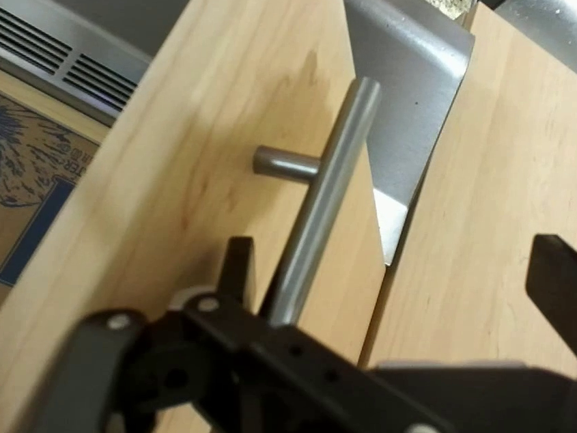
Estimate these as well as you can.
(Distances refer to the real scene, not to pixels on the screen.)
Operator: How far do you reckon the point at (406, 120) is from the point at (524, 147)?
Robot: That's roughly 24.4 cm.
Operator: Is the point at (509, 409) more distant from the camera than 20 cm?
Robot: nope
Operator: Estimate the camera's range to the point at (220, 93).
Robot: It's 13.4 cm away.
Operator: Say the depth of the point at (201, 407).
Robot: Roughly 11.6 cm.
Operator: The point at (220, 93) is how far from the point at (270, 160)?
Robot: It comes to 3.2 cm.
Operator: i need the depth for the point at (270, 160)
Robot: It's about 15.9 cm away.
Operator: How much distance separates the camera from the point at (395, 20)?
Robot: 36.4 cm.
